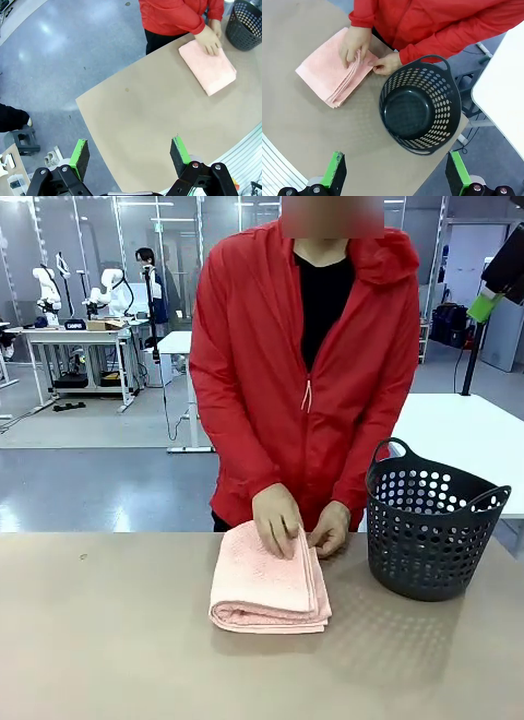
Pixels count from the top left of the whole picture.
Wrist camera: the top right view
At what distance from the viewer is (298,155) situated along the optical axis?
593mm

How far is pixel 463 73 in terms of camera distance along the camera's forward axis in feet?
5.859

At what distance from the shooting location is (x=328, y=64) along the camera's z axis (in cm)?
62.3

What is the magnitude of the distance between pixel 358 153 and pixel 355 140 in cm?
4.9

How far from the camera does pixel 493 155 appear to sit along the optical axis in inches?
66.18

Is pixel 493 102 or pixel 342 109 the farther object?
pixel 493 102

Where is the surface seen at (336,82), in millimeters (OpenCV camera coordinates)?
(-198, -55, 615)

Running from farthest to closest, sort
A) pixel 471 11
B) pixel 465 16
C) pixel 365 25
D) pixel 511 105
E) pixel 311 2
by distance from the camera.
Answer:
pixel 511 105
pixel 311 2
pixel 365 25
pixel 465 16
pixel 471 11

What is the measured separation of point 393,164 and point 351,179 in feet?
0.550

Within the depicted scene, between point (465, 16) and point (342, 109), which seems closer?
point (465, 16)

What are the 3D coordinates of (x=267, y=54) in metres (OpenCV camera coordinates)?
(-0.543, -0.200, 0.641)

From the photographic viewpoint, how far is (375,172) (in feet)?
2.062

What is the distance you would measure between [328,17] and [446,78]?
1.847 ft

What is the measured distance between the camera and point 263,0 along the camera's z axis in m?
0.681

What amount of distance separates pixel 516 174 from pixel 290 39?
2.478 m

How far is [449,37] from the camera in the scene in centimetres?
52.1

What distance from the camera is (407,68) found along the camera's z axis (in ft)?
1.713

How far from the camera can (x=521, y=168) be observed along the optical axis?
1.712 meters

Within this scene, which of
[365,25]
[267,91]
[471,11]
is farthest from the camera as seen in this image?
[267,91]

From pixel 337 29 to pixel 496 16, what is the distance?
60.0 cm

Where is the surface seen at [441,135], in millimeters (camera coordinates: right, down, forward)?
(152, 116, 550)

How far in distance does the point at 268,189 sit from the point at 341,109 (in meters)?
0.586

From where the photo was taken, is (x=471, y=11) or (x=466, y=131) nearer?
(x=471, y=11)
